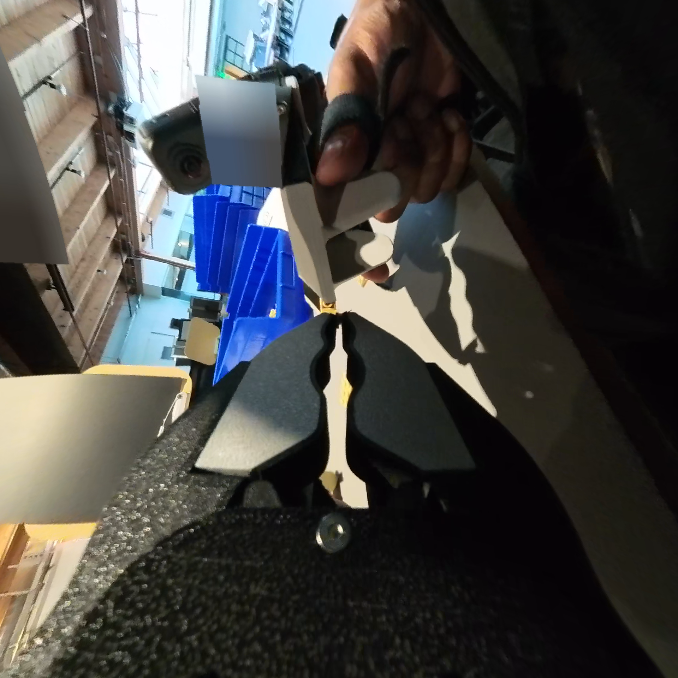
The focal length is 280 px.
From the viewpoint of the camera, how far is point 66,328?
493.7 cm

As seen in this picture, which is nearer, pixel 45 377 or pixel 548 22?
pixel 548 22

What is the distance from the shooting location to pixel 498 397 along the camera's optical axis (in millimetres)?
145

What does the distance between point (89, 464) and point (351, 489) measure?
2.045 ft

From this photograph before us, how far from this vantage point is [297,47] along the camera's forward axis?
5.125 feet

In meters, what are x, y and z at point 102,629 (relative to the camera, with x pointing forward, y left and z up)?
(0.039, 0.032, -0.040)

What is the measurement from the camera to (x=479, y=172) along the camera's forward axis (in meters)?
0.18

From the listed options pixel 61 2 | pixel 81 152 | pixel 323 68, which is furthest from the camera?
pixel 81 152

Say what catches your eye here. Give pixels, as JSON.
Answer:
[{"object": "tan brick", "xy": [327, 307]}]

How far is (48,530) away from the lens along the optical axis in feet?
1.72

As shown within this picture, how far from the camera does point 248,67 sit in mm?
4561

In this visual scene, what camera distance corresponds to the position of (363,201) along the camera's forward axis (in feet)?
0.45

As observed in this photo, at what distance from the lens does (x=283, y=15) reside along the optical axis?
395.7 centimetres

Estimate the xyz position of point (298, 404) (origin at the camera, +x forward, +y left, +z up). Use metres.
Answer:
(0.079, 0.011, -0.018)

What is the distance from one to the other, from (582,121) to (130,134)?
6882 millimetres

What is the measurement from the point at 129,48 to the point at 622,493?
7.15 m

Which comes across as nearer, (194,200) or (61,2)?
(194,200)

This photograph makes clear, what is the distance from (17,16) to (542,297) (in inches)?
227.73
